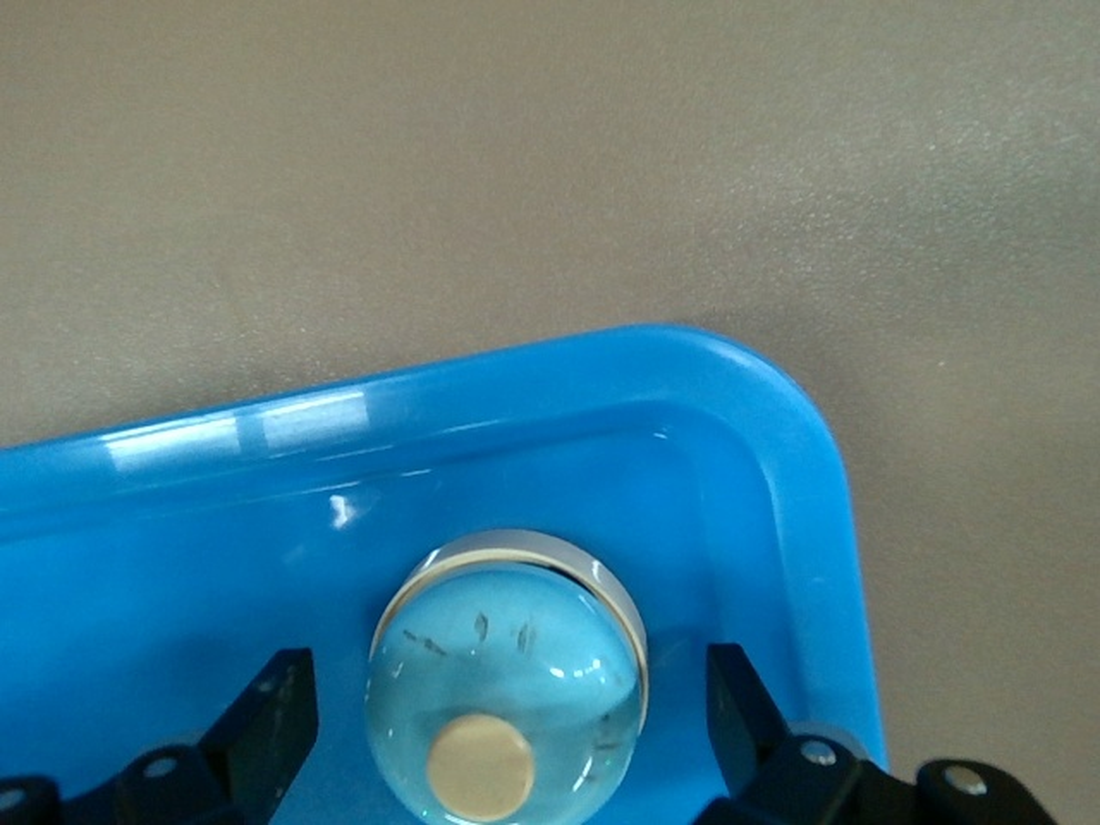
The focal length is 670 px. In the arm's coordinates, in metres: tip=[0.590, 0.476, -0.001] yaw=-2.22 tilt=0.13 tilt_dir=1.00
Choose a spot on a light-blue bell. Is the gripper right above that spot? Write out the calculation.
Light-blue bell: at (509, 678)
Spot straight below the gripper: (510, 657)
Gap right in the image ≈ 0.007 m
Gap up in the image ≈ 0.015 m (measured parallel to the ground, though from here the point appears below the landing spot)
Image right, in the arm's axes = (cos(yaw), sin(yaw)) = (cos(-2.22), sin(-2.22)) = (-0.605, -0.797)
Image up, in the arm's axes = (-sin(yaw), cos(yaw)) = (0.797, -0.605)
Move = gap right · image right + gap up · image up = 0.007 · (-0.605, -0.797) + 0.015 · (0.797, -0.605) = (0.008, -0.015) m
New position = tip + move = (0.590, 0.476) + (0.008, -0.015) = (0.598, 0.461) m
Length of the move = √(0.008² + (-0.015)²) = 0.017 m
Lined up (within 0.02 m)? 0.017 < 0.02, so yes
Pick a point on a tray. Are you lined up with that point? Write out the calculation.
Tray: at (514, 389)
Spot straight below the gripper: (510, 657)
Gap right in the image ≈ 0.009 m
Gap up in the image ≈ 0.069 m
Image right, in the arm's axes = (cos(yaw), sin(yaw)) = (cos(-2.22), sin(-2.22)) = (-0.605, -0.797)
Image up, in the arm's axes = (-sin(yaw), cos(yaw)) = (0.797, -0.605)
Move = gap right · image right + gap up · image up = 0.009 · (-0.605, -0.797) + 0.069 · (0.797, -0.605) = (0.050, -0.049) m
New position = tip + move = (0.590, 0.476) + (0.050, -0.049) = (0.640, 0.427) m
Length of the move = √(0.050² + (-0.049)²) = 0.070 m
Lined up (within 0.02 m)? 0.070 ≥ 0.02, so no
